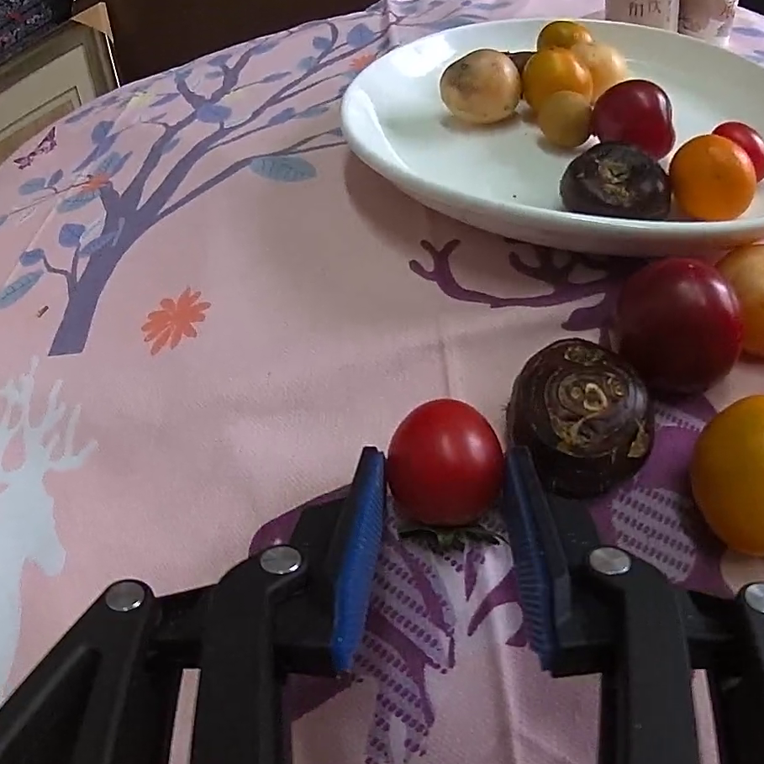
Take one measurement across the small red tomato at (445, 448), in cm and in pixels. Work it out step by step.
Physical span ≈ 3.3 cm
Endpoints: (445, 397), (445, 529)
Span in pixels = 529 - 397 = 132 px
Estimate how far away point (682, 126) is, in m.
0.25
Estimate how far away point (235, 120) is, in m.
0.33
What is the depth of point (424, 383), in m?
0.16
